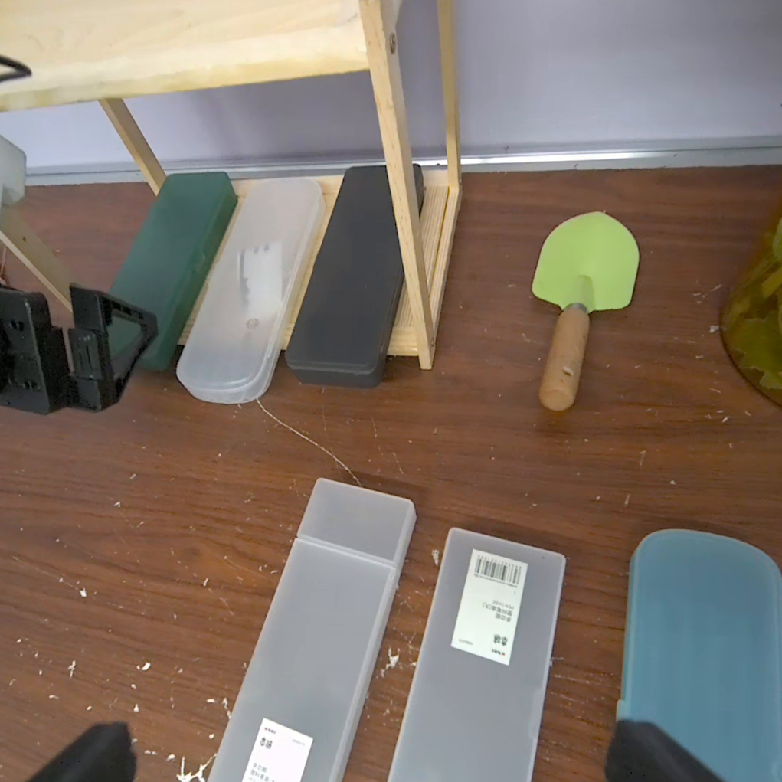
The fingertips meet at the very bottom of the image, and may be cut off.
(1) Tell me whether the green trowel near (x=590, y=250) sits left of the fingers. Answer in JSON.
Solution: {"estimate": false}
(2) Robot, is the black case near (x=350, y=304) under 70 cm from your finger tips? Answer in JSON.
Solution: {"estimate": true}
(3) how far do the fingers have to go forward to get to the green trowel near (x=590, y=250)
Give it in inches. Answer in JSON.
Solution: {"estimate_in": 14.9}
